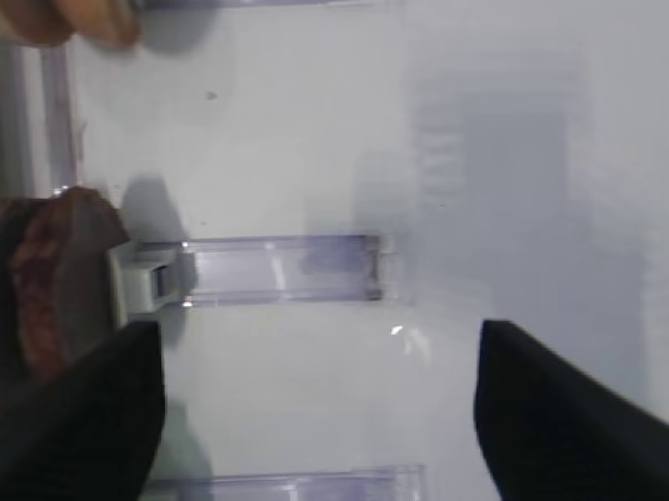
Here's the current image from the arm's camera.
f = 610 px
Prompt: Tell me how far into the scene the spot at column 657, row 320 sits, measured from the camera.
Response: That's 31.6 cm.

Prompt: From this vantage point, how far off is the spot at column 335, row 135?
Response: It's about 30.3 cm away.

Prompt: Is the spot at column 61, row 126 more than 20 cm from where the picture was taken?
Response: yes

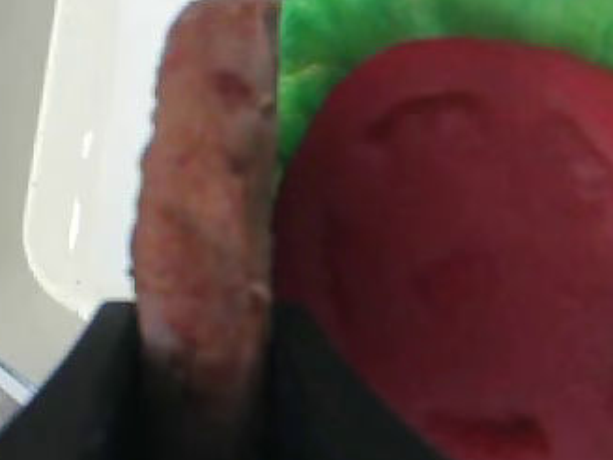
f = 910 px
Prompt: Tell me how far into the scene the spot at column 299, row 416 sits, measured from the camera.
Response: That's 9.1 cm.

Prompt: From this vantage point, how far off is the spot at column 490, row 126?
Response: It's about 15.3 cm away.

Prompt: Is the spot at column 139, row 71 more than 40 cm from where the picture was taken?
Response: no

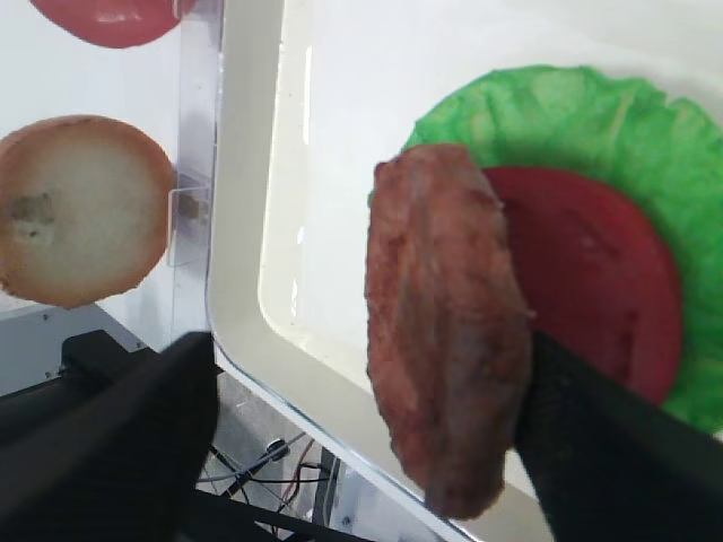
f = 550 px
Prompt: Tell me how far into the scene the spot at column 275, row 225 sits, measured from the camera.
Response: That's 26.6 cm.

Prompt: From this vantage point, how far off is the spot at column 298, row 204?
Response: It's about 25.2 cm away.

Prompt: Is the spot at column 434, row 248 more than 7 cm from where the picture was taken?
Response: yes

